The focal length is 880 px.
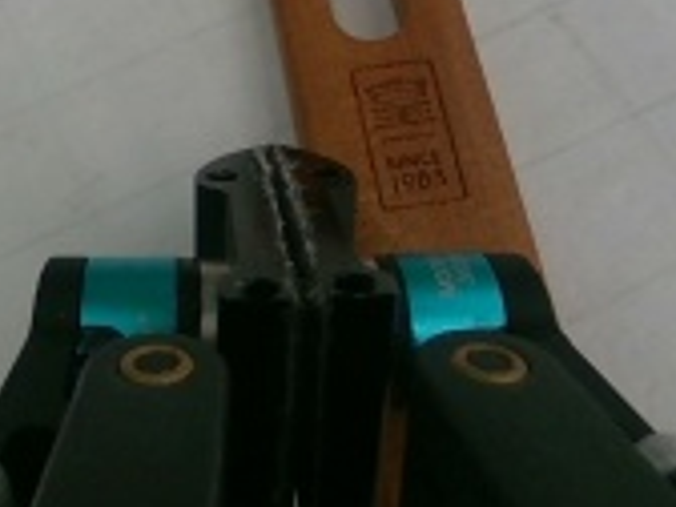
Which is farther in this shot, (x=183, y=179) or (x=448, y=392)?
(x=183, y=179)

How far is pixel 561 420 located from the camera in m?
0.065

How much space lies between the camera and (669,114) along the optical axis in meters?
0.124

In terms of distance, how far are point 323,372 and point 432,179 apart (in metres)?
0.042

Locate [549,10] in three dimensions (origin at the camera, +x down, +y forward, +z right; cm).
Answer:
(-3.4, 12.8, 2.9)

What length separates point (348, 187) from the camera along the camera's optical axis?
0.091 meters

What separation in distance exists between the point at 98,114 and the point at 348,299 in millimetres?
60

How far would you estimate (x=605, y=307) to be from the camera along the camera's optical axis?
4.50 inches

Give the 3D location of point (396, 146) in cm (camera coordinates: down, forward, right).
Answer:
(-1.4, 11.3, 0.7)

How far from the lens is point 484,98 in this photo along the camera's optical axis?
0.118m

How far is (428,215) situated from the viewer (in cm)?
10.2

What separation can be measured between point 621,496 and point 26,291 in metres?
0.077

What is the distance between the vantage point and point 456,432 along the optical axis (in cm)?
6.4

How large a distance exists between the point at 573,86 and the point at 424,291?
57 mm

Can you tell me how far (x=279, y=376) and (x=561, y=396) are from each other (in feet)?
0.071

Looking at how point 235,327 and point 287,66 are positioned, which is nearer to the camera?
point 235,327

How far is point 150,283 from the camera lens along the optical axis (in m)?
0.080

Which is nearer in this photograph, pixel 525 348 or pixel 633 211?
pixel 525 348

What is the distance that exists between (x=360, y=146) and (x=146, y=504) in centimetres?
6.6

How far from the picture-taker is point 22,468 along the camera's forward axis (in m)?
0.068

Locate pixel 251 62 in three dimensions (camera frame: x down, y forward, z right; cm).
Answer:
(-2.7, 12.2, -1.2)
